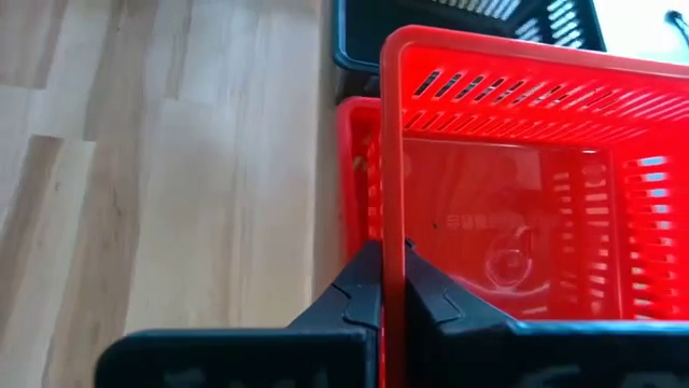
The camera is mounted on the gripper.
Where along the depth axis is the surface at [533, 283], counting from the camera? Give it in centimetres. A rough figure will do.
about 17 centimetres
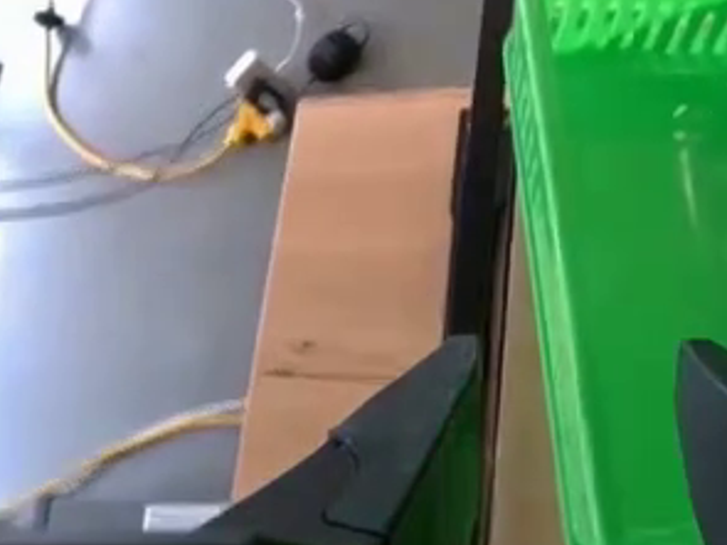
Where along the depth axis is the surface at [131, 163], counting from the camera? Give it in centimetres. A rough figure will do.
about 174 centimetres
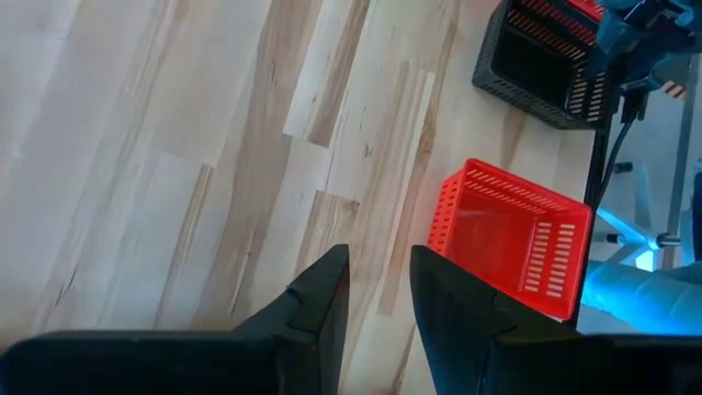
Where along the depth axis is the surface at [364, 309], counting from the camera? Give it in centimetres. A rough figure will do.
about 34 centimetres
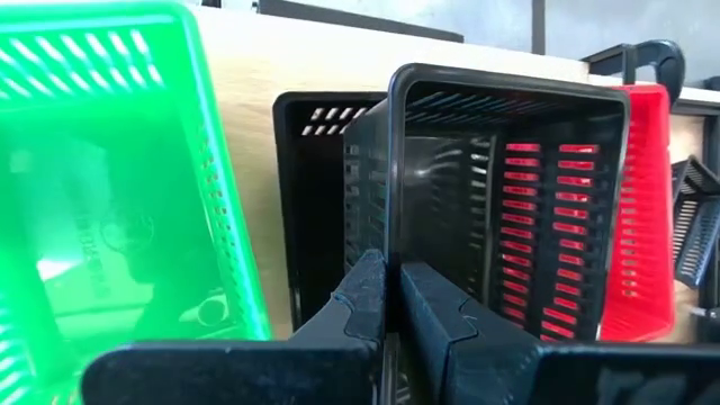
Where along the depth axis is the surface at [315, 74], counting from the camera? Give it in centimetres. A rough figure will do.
about 21 centimetres
